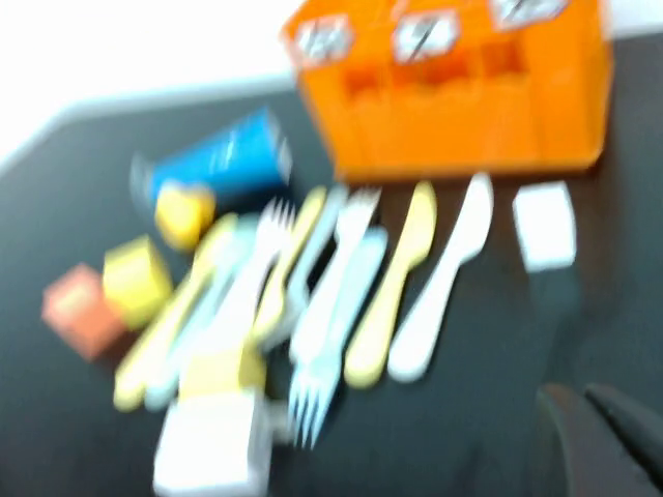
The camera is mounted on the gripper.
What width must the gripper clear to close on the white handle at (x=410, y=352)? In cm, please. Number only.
2.1
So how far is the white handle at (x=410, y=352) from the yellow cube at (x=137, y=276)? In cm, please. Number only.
21.6
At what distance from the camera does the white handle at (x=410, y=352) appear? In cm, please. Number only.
36.5
